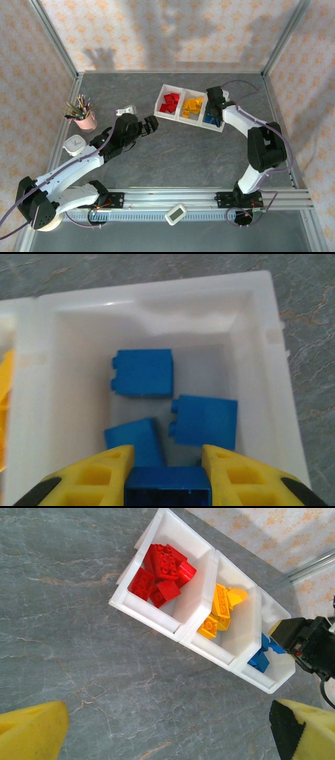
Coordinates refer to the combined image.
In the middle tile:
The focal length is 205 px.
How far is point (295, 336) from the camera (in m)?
0.172
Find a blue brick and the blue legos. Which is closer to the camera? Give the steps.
Blue brick: pixel (167, 490), depth ≈ 7.0 cm
Blue legos: pixel (142, 371), depth ≈ 14.1 cm
Comparison: 7.0 < 14.1
Closer to the camera: blue brick
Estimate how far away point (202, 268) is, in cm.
19.1
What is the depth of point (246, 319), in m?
0.114
